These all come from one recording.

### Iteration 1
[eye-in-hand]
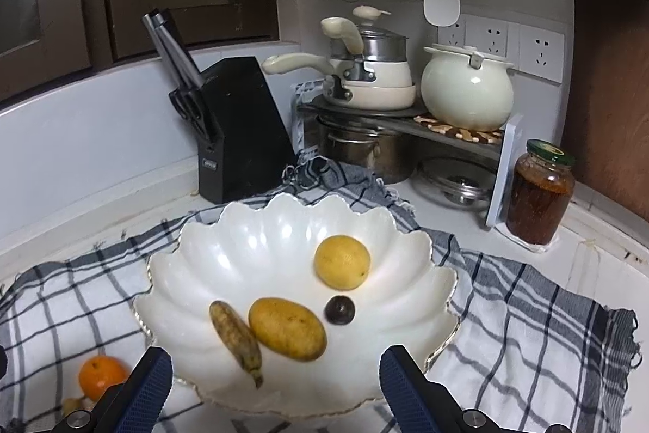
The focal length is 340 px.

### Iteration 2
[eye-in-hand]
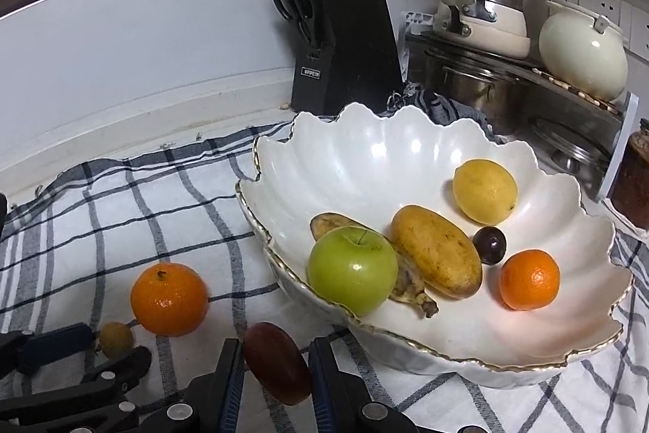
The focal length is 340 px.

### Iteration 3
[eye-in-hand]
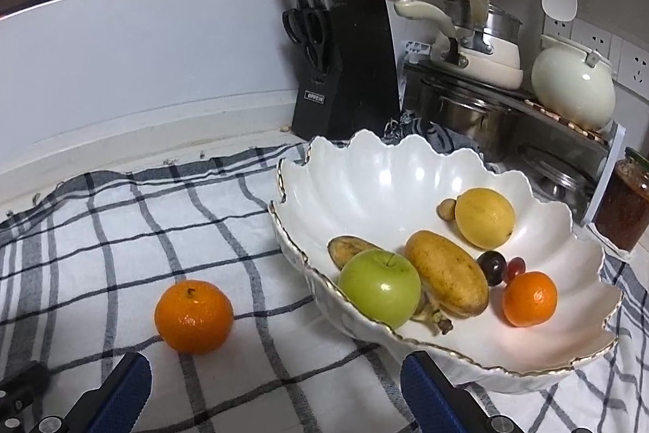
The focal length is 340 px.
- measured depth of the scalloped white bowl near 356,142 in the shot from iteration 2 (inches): 11.6
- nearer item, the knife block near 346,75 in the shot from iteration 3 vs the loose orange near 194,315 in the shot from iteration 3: loose orange
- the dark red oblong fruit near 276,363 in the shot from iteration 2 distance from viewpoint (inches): 4.4
